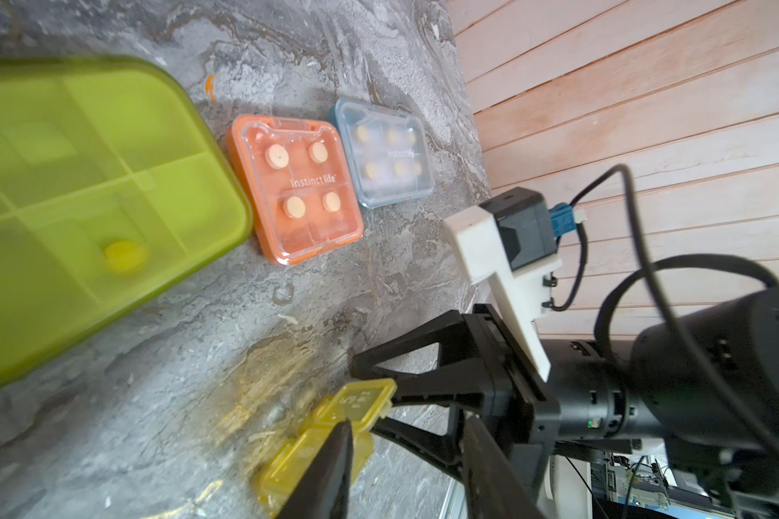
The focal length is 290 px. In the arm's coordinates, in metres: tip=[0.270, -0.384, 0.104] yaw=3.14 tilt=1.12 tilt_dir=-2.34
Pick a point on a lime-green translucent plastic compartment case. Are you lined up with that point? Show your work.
Lime-green translucent plastic compartment case: at (90, 180)
Where the gripper would land if lowered straight down: (260, 400)
Offset right in the image ≈ -0.075 m
Offset up in the image ≈ 0.071 m
Image right, in the arm's axes = (cos(yaw), sin(yaw)) = (cos(3.14), sin(3.14)) = (-1.000, 0.002)
Image up, in the arm's axes = (-sin(yaw), cos(yaw)) = (-0.002, -1.000)
Move = offset right × image right + offset up × image up = -0.075 × (-1.000, 0.002) + 0.071 × (-0.002, -1.000) = (0.075, -0.071) m
Goal = tip + move = (0.270, -0.384) + (0.075, -0.071) = (0.345, -0.455) m
Length of the move = √(0.075² + (-0.071)²) = 0.103 m
Lined up (within 0.02 m)? 0.103 ≥ 0.02, so no
